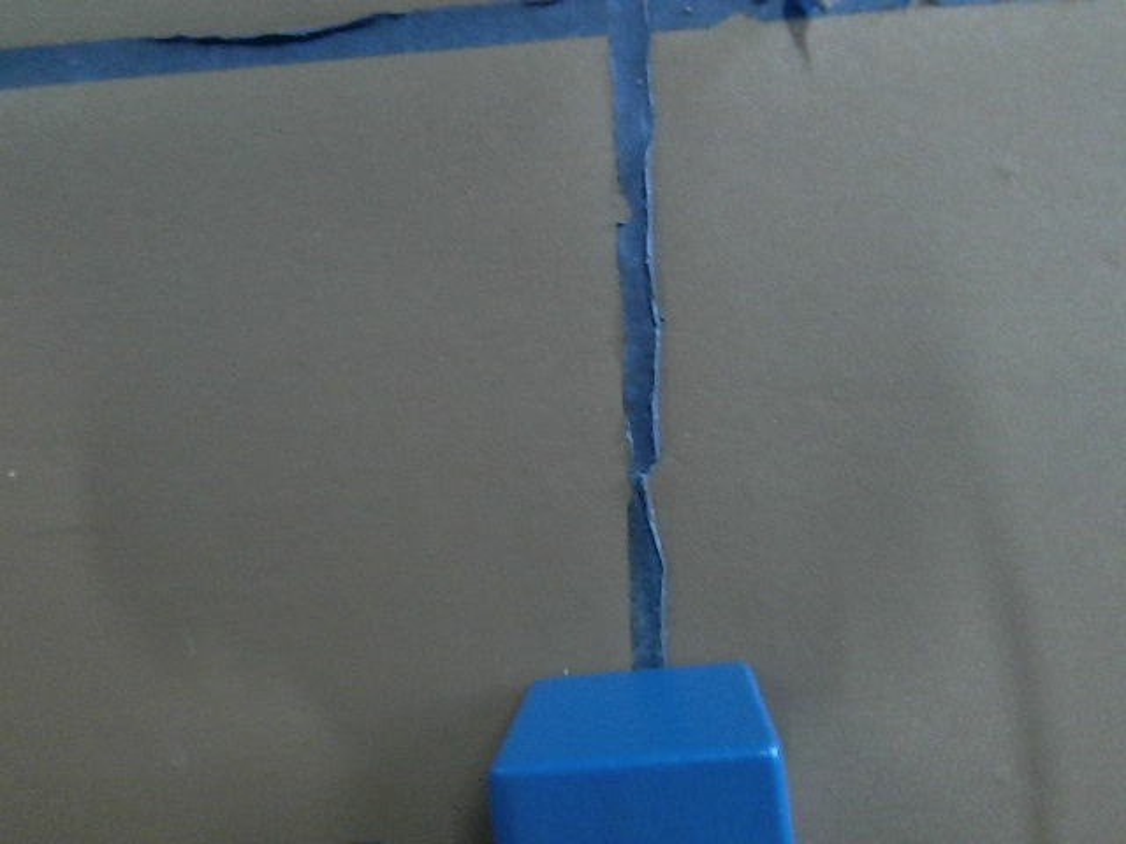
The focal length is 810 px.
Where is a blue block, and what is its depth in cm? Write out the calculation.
Pixel: (658, 755)
Edge pixels: (500, 754), (780, 754)
Apparent span = 780 - 500 = 280 px
Physical span: about 4.9 cm
Depth = focal length * physical span / apparent span = 810 * 4.9 / 280 = 14.2 cm
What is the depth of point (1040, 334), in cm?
17.6
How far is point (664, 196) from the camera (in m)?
0.18
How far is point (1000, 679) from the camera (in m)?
0.18
